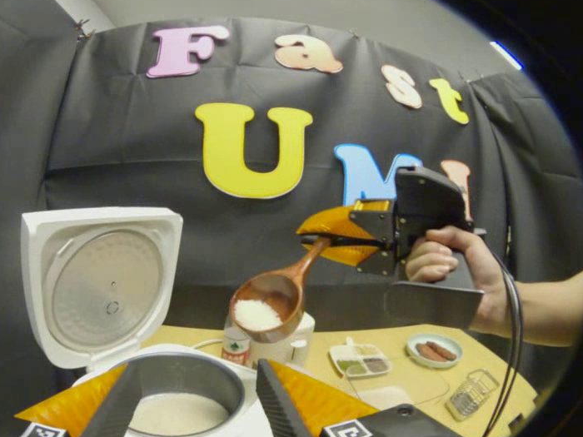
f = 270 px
**Question:** How far does pixel (62, 379) lie from the point of view of this shot, in centimeters?
**Answer:** It's 49.5 cm away.

**Question:** Distance, pixel (1, 122) to pixel (0, 349), in centimeters?
**Answer:** About 77.2 cm apart.

**Question:** Estimate depth: pixel (203, 295). Measure in centimeters.
**Answer:** 77.3 cm.

**Question:** Depth check: which is nearer the camera, pixel (225, 358) or pixel (246, 240)?
**Answer:** Pixel (225, 358) is nearer the lens.

**Question:** how far away is pixel (62, 379) from pixel (225, 358)
Measure in centimeters.
**Answer:** They're about 66.4 cm apart.

**Question:** So how far away from us is pixel (1, 122) in this picture, in centimeters?
**Answer:** The camera is 36.1 cm from pixel (1, 122).

**Question:** Say the depth of pixel (0, 349). Measure in centimeters.
**Answer:** Around 29.1 cm.

